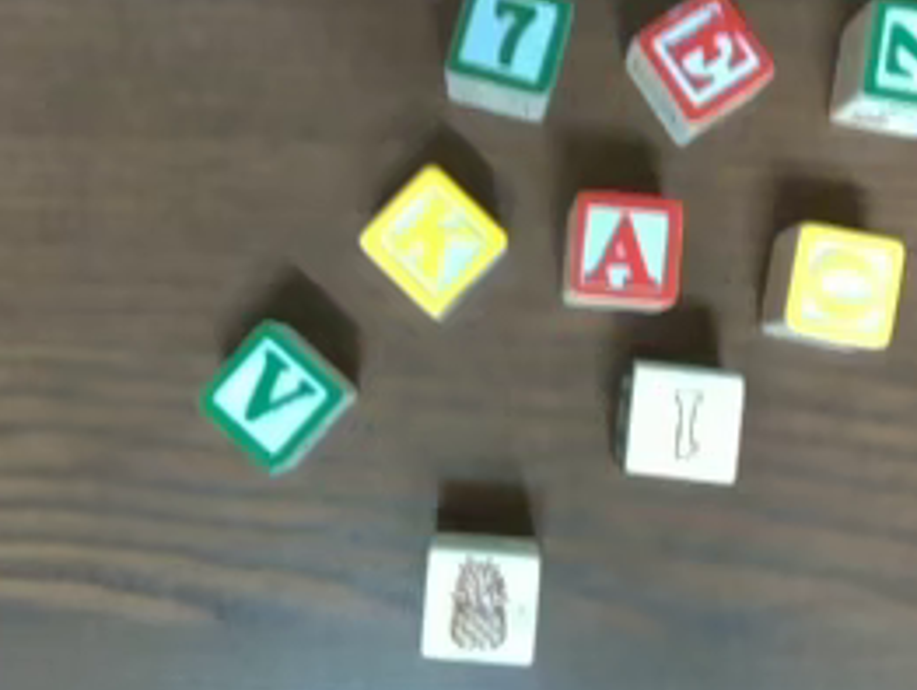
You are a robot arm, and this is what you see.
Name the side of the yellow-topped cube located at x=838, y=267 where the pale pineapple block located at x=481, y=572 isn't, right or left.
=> right
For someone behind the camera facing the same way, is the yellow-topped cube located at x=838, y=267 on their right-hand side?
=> yes
